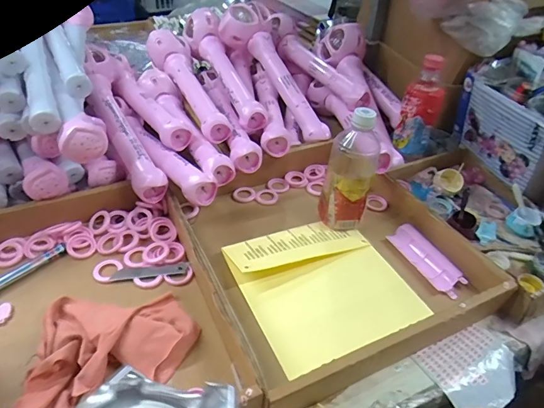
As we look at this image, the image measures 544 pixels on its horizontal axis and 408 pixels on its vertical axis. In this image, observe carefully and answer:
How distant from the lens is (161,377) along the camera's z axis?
1.460ft

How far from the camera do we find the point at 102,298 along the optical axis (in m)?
0.51

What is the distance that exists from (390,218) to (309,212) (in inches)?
5.15

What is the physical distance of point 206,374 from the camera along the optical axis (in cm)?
45.7

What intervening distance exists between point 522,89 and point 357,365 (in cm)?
50.1

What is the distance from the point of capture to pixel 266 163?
683 mm

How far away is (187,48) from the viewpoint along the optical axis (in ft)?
2.70

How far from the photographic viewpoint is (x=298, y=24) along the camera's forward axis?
1178 millimetres

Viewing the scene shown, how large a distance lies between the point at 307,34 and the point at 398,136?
553mm

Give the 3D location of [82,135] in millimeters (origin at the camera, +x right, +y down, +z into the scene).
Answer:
(-226, -81, 487)

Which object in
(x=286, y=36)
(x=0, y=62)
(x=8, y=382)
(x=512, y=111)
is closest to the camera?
(x=8, y=382)

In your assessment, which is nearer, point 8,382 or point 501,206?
point 8,382

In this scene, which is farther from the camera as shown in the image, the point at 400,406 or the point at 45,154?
the point at 45,154

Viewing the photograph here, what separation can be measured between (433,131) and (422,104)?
11.5 cm

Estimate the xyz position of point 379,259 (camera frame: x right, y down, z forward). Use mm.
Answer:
(155, 80, 586)

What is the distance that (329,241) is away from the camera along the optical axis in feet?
1.97

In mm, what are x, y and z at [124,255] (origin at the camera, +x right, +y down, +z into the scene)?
(-201, 71, 559)

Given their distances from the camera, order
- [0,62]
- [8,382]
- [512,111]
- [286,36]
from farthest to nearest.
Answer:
[286,36]
[512,111]
[0,62]
[8,382]

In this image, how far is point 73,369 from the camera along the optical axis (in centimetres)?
42.4

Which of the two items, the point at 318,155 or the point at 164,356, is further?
the point at 318,155

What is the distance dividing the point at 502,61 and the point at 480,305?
43.7 centimetres

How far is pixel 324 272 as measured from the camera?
55.3 centimetres

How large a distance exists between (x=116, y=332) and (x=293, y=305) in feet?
0.69
